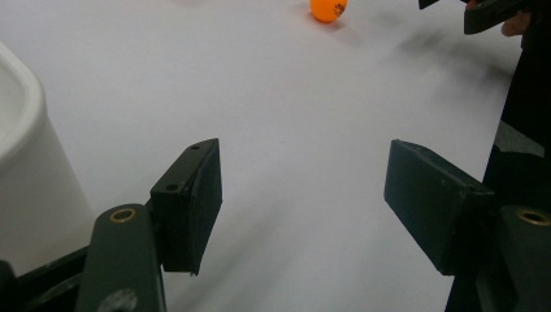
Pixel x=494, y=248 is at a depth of 6.5 centimetres.
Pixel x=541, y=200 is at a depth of 23.5 centimetres.
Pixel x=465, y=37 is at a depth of 37.6 centimetres.
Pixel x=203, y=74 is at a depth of 21.7 centimetres.
